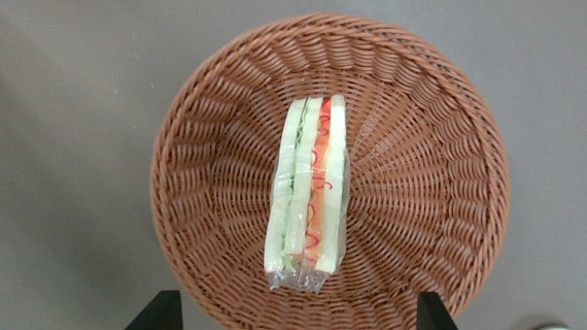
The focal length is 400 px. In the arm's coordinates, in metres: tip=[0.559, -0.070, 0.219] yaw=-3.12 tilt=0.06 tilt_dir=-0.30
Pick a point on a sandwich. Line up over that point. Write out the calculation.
Sandwich: at (307, 194)
Spot straight below the gripper: (322, 225)
Gap right in the picture ≈ -0.012 m
Gap up in the picture ≈ 0.018 m
Picture right, in the arm's axes = (cos(yaw), sin(yaw)) = (cos(-3.12), sin(-3.12)) = (-1.000, -0.022)
Picture up, in the arm's axes = (-sin(yaw), cos(yaw)) = (0.022, -1.000)
Move = gap right * picture right + gap up * picture up = -0.012 * (-1.000, -0.022) + 0.018 * (0.022, -1.000) = (0.012, -0.018) m
New position = tip + move = (0.559, -0.070) + (0.012, -0.018) = (0.571, -0.088) m
Distance to move = sqrt(0.012^2 + (-0.018)^2) = 0.022 m
Lined up already (within 0.02 m)? 0.022 >= 0.02, so no
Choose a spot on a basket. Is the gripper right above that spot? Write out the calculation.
Basket: at (433, 174)
Spot straight below the gripper: (322, 225)
Gap right in the picture ≈ 0.091 m
Gap up in the picture ≈ 0.017 m
Picture right, in the arm's axes = (cos(yaw), sin(yaw)) = (cos(-3.12), sin(-3.12)) = (-1.000, -0.022)
Picture up, in the arm's axes = (-sin(yaw), cos(yaw)) = (0.022, -1.000)
Move = gap right * picture right + gap up * picture up = 0.091 * (-1.000, -0.022) + 0.017 * (0.022, -1.000) = (-0.091, -0.019) m
New position = tip + move = (0.559, -0.070) + (-0.091, -0.019) = (0.468, -0.089) m
Distance to move = sqrt((-0.091)^2 + (-0.019)^2) = 0.093 m
Lined up (within 0.02 m)? 0.093 >= 0.02, so no
